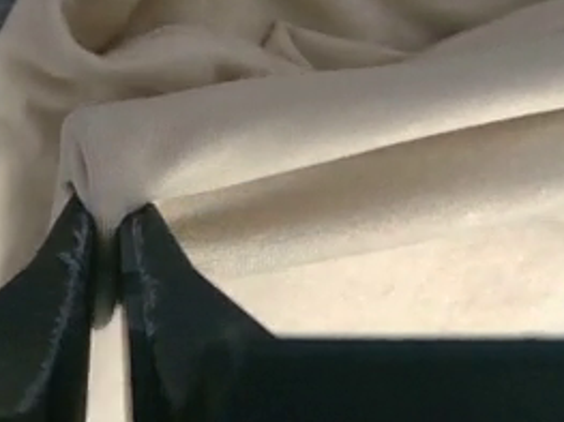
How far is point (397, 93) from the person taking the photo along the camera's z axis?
181mm

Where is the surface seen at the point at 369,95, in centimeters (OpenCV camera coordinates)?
(1.8, -2.4, 17.8)

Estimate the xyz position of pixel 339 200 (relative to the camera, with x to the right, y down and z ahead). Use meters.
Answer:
(0.012, -0.003, 0.182)

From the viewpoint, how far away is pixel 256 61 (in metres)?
0.21

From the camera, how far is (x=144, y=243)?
114 mm

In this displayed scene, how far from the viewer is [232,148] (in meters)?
0.16

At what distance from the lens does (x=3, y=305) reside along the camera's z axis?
90 millimetres

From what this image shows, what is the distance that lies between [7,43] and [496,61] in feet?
0.37

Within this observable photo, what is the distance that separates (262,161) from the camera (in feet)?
0.53

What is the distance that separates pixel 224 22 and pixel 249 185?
0.195 ft

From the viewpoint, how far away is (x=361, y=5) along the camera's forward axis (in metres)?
0.24

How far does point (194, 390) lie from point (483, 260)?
0.26 m

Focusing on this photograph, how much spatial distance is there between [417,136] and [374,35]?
0.07 meters

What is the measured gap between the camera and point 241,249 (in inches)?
6.86

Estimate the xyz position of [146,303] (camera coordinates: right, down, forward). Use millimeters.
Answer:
(-15, 10, 94)

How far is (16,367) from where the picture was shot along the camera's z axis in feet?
0.24
